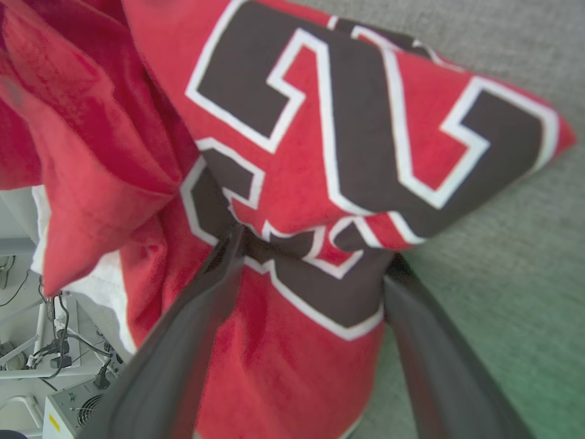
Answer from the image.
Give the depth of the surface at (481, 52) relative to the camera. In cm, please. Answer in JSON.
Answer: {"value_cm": 6.1}
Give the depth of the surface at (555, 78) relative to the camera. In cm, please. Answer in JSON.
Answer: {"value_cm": 5.5}
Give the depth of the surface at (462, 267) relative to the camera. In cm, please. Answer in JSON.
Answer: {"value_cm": 7.7}
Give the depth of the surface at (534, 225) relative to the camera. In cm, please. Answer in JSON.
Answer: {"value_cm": 6.3}
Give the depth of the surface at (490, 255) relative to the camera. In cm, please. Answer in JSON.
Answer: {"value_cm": 7.1}
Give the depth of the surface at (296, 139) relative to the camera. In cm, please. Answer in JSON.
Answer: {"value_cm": 7.7}
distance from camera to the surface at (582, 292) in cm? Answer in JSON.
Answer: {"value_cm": 5.9}
